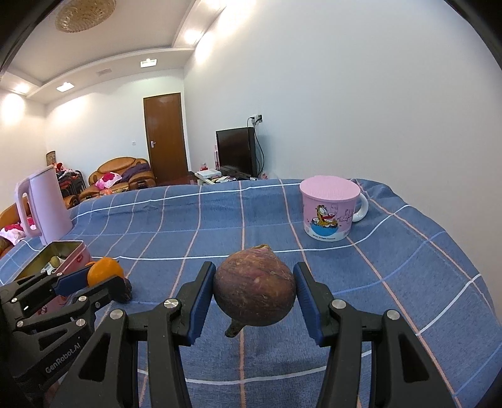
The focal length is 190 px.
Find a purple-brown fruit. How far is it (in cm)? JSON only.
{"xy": [255, 290], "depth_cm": 9.0}
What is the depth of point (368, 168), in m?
0.846
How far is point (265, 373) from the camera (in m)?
0.115
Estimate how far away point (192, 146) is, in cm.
374.3
